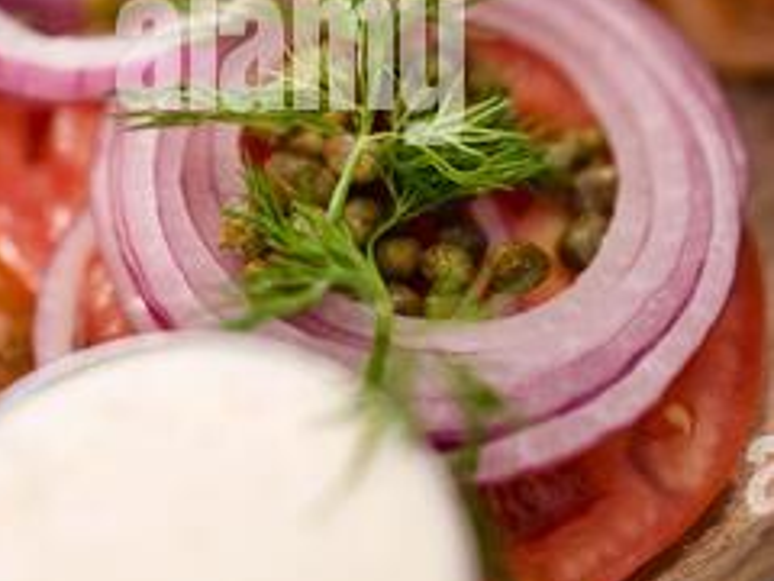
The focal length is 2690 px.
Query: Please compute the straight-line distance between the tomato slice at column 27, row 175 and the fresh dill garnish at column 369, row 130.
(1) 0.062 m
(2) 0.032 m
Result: (1) 0.062 m
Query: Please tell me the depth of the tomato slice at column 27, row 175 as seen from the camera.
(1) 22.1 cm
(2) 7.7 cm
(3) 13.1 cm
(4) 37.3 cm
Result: (4) 37.3 cm
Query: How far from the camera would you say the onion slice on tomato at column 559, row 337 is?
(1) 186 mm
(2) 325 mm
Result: (2) 325 mm
